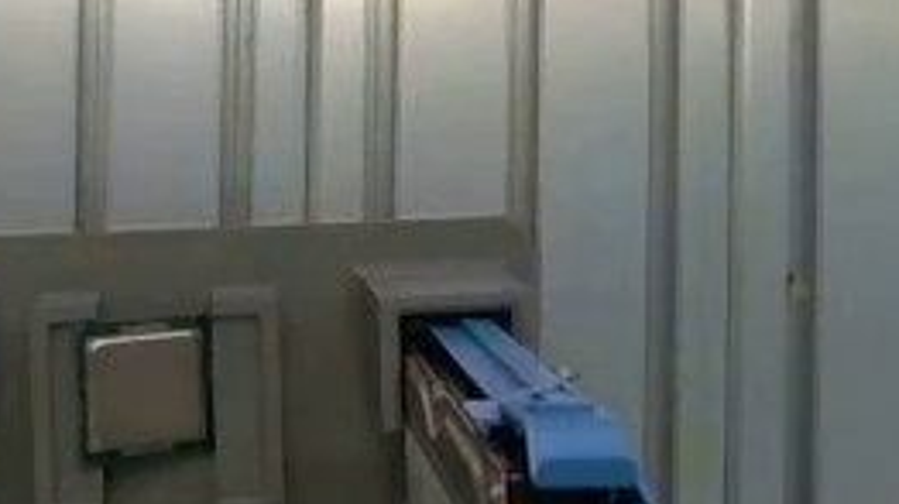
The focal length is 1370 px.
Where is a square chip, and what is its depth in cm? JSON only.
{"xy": [145, 389], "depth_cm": 35.7}
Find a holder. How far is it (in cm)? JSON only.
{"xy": [145, 289], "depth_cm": 36.6}
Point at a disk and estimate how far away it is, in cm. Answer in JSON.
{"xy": [499, 485], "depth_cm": 22.4}
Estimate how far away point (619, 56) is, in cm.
38.2
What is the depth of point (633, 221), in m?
0.379
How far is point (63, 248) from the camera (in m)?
0.366
